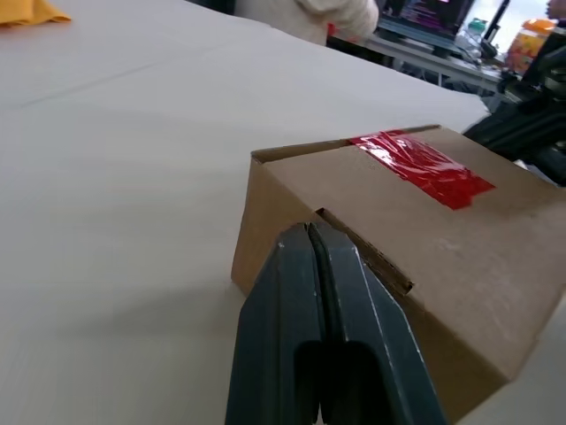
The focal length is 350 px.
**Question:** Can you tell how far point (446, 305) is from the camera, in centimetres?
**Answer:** 8 centimetres

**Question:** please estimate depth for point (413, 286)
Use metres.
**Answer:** 0.09 metres

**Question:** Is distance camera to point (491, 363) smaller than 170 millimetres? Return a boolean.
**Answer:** true

